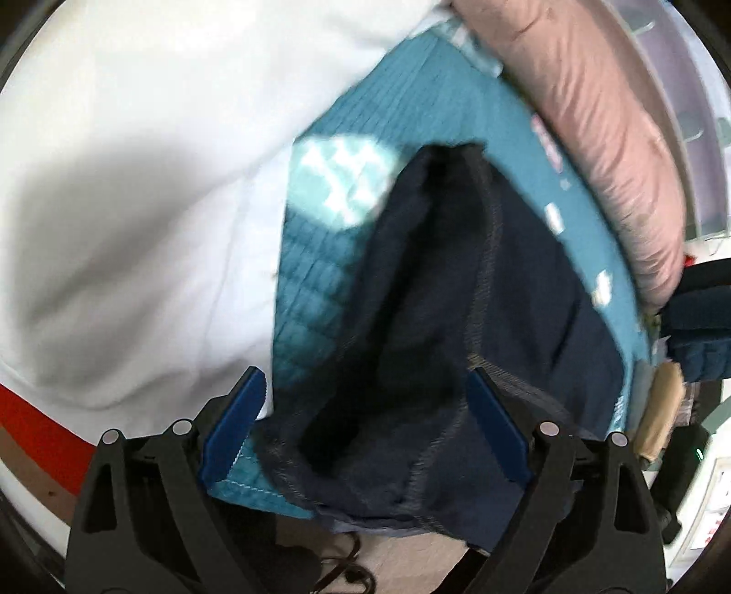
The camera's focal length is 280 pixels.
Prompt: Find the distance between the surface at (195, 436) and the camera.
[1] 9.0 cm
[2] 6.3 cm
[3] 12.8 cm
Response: [2] 6.3 cm

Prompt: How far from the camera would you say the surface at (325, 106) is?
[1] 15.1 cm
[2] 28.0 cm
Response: [1] 15.1 cm

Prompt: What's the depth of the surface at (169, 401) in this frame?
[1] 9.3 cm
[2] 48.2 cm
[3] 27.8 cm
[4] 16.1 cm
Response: [1] 9.3 cm

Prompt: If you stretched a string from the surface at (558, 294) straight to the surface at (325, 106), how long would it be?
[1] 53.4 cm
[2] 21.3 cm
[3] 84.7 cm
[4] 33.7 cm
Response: [2] 21.3 cm

